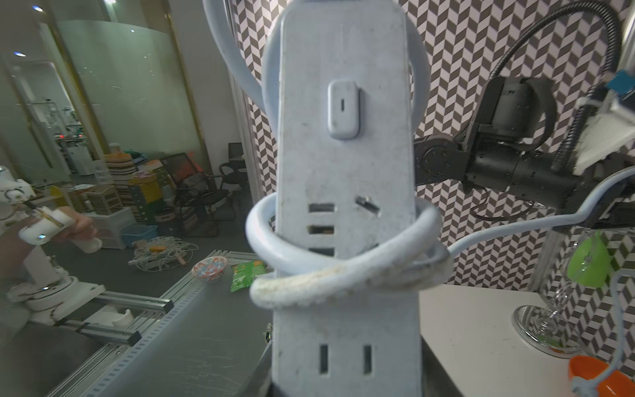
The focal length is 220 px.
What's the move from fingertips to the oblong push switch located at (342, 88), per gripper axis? Right by 0.000 meters, up by 0.087 meters and forward by 0.018 meters
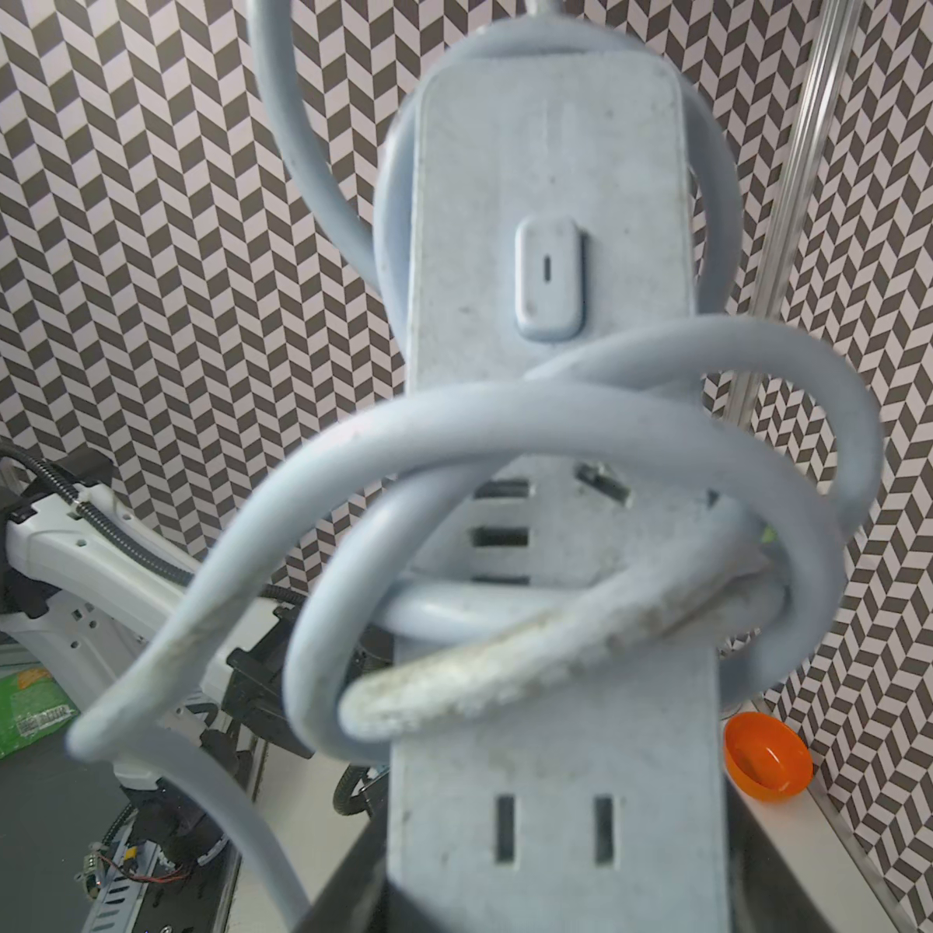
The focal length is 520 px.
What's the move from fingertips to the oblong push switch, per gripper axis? Right by 0.001 meters, up by 0.083 meters and forward by 0.024 meters
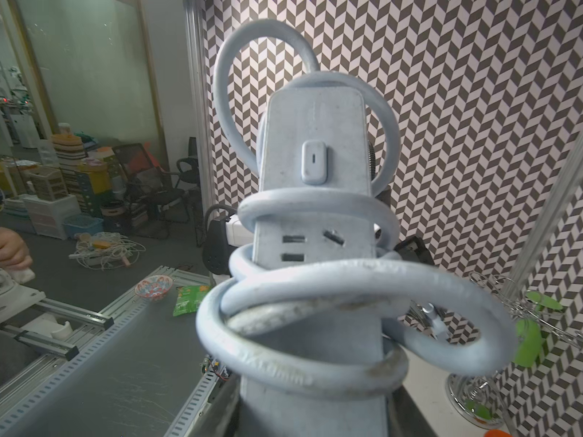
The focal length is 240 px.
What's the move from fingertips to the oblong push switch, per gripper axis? Right by 0.003 meters, up by 0.067 meters and forward by 0.026 meters
